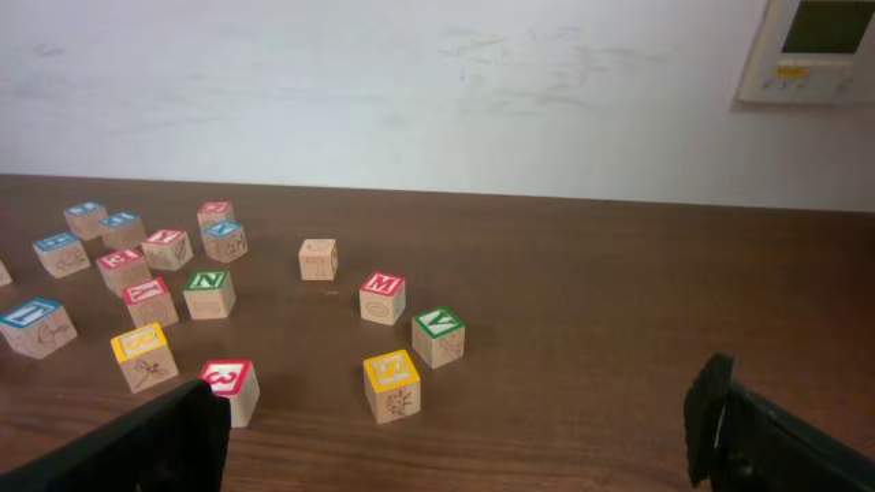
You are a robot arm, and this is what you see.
Determine how far the end effector tips are from the yellow block at 141,340.
[A] 749 mm
[B] 473 mm
[C] 299 mm
[D] 189 mm
[C]
